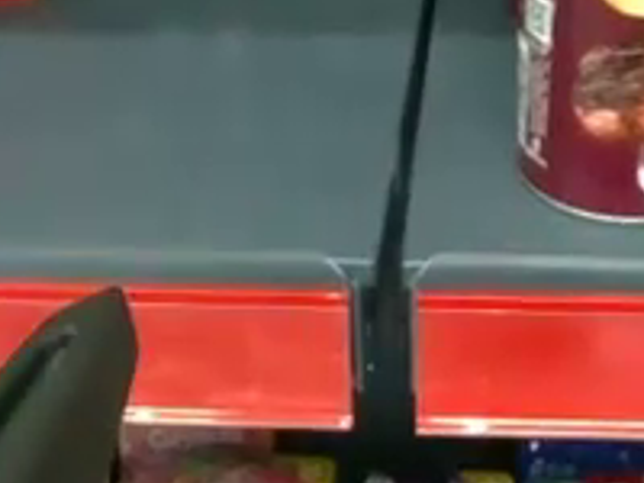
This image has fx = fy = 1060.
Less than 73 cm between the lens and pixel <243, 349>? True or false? True.
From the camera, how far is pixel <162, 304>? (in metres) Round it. About 0.30 m from the camera.
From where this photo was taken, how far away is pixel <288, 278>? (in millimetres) Somewhere near 293 mm.
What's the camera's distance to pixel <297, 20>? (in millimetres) I'd estimate 413 mm.
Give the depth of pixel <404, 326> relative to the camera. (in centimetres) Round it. Close to 29 cm.
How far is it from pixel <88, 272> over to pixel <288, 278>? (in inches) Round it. Best guess: 2 in.
